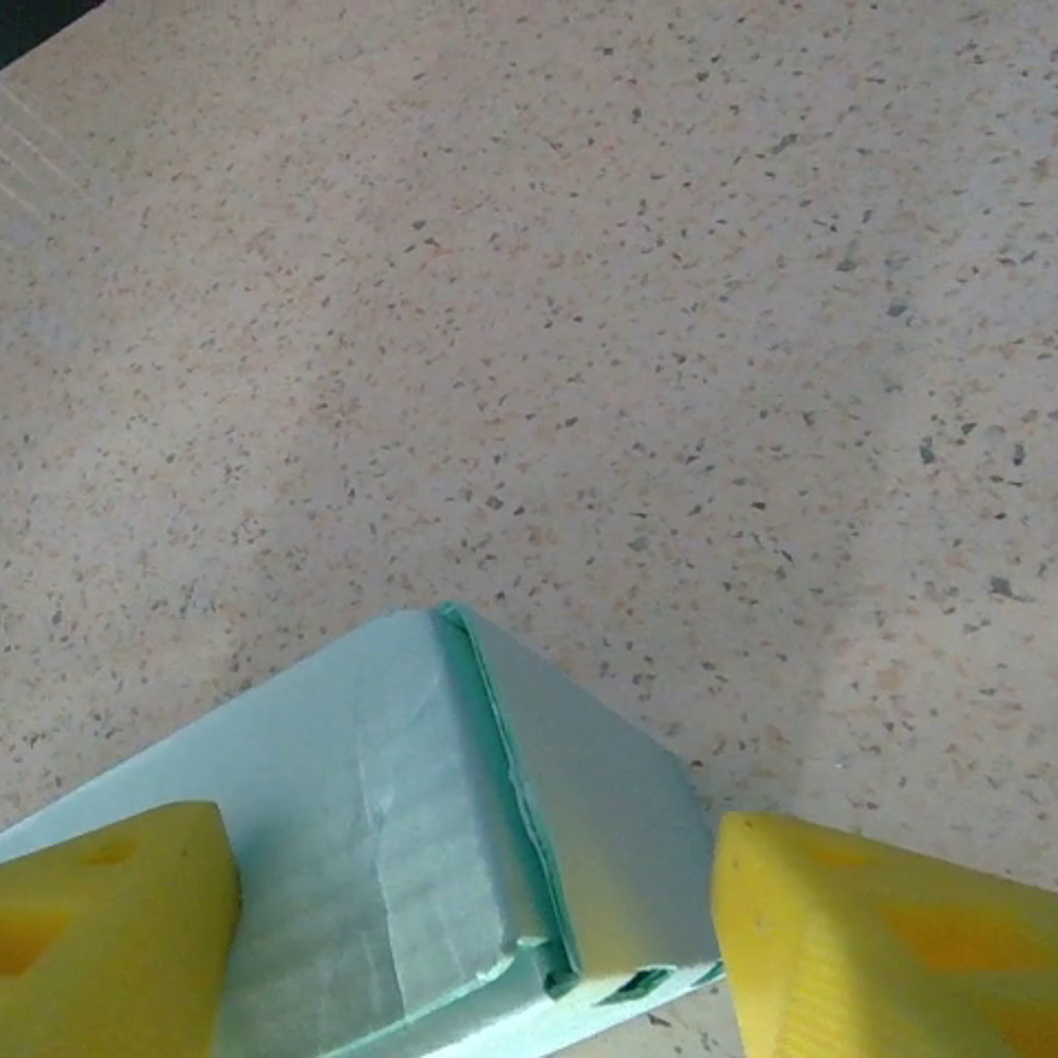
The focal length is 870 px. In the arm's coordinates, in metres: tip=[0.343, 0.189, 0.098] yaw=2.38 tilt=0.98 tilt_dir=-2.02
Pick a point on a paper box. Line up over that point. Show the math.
Paper box: pixel (472, 858)
Where the gripper would land: (472, 858)
Gap right in the image ~ 0.005 m
Gap up in the image ~ -0.001 m
Image right, in the arm's axes = (cos(yaw), sin(yaw)) = (cos(2.38), sin(2.38)) = (-0.724, 0.690)
Image up, in the arm's axes = (-sin(yaw), cos(yaw)) = (-0.690, -0.724)
Move = gap right * image right + gap up * image up = 0.005 * (-0.724, 0.690) + (-0.001) * (-0.690, -0.724) = (-0.003, 0.004) m
Goal = tip + move = (0.343, 0.189) + (-0.003, 0.004) = (0.340, 0.193) m
Distance to move = sqrt((-0.003)**2 + 0.004**2) = 0.005 m
Lined up before the move (within 0.02 m)? 0.005 < 0.02, so yes
